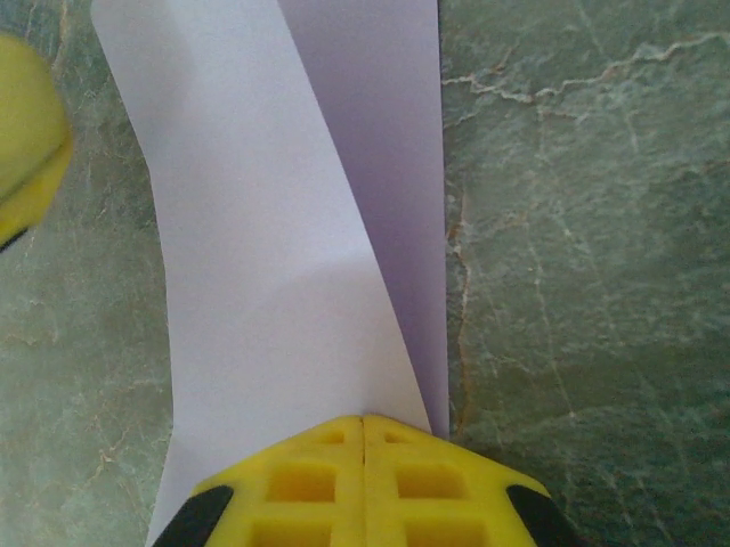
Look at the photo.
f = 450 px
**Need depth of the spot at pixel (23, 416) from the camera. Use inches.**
8.1 inches or so.

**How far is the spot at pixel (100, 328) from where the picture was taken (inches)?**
It's roughly 5.5 inches from the lens.

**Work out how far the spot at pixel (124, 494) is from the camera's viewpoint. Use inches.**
Around 5.7 inches.

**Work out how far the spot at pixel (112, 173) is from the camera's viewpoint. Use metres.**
Estimated at 0.125 metres.

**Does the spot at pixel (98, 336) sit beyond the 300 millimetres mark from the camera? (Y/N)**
N

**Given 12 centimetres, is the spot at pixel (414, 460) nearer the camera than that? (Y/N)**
Y

